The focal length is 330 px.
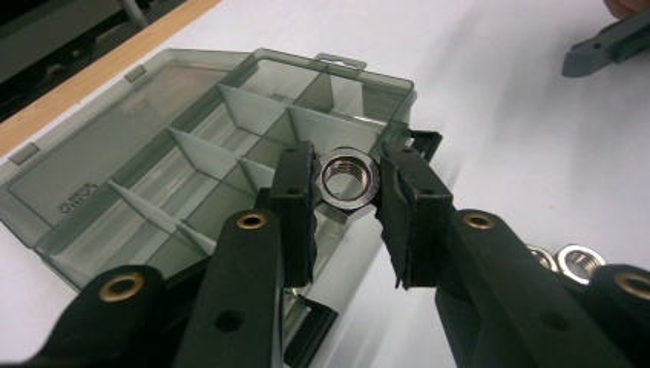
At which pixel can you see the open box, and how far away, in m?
[154, 164], 0.216 m

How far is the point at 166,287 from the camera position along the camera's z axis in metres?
0.065

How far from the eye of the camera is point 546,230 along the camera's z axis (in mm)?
182

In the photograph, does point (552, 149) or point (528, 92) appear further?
point (528, 92)

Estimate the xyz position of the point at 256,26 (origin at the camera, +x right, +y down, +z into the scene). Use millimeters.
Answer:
(-77, -177, 372)

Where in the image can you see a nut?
[347,181]

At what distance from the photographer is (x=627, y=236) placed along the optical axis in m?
0.174

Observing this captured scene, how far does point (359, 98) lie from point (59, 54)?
2146mm

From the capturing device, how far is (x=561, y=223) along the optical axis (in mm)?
184

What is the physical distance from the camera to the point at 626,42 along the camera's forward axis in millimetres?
166

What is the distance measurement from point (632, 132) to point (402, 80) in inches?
6.07

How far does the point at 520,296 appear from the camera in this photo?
0.178ft

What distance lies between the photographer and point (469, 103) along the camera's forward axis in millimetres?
252

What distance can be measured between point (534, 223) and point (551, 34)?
205 millimetres

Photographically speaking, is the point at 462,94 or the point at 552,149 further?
the point at 462,94

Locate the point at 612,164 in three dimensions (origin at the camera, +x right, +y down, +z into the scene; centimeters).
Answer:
(17.6, -1.2, 20.2)

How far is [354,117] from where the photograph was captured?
25.6 centimetres

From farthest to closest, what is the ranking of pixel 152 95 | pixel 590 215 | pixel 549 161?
pixel 152 95, pixel 549 161, pixel 590 215

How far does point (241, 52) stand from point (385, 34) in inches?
5.71
